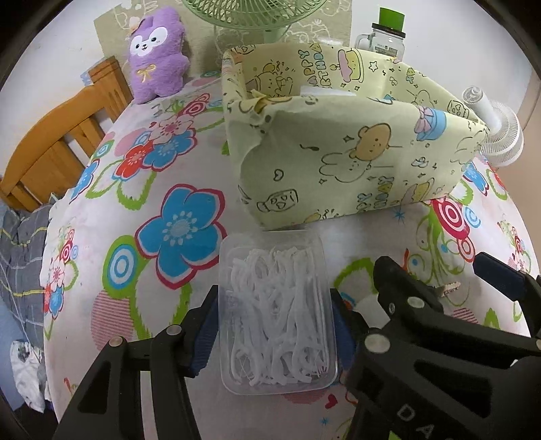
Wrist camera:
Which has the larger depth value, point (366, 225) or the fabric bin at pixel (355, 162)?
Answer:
point (366, 225)
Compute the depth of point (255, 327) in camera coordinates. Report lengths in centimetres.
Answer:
about 10.4 cm
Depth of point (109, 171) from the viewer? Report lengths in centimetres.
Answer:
about 20.8 cm
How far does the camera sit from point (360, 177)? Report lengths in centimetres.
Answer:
about 10.8 cm
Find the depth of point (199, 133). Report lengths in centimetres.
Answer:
about 22.1 cm
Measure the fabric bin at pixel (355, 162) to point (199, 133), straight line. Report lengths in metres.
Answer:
about 0.204 m
